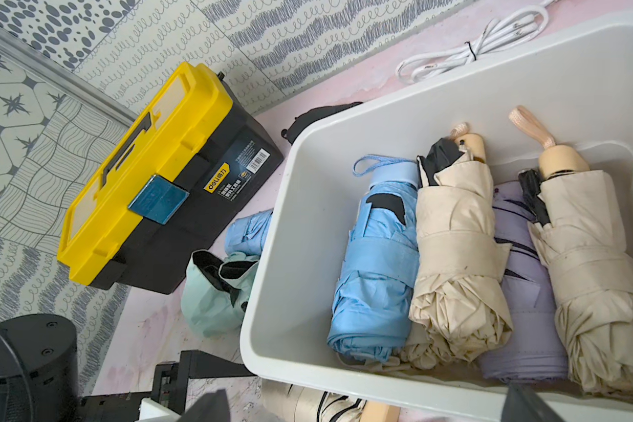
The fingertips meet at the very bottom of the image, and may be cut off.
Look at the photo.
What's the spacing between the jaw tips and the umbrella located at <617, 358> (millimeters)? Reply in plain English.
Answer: From the end effector fingertips to the umbrella located at <617, 358> it is 181mm.
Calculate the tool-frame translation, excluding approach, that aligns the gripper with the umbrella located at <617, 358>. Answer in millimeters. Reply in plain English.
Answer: To line the gripper up with the umbrella located at <617, 358> in its own frame, it should move 146mm right and 71mm down.
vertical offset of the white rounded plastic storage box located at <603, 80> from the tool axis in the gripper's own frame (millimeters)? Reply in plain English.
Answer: In the gripper's frame, the vertical correction needed to align with the white rounded plastic storage box located at <603, 80> is 59mm up.
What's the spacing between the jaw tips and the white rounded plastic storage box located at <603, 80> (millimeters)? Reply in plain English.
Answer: From the end effector fingertips to the white rounded plastic storage box located at <603, 80> it is 249mm.
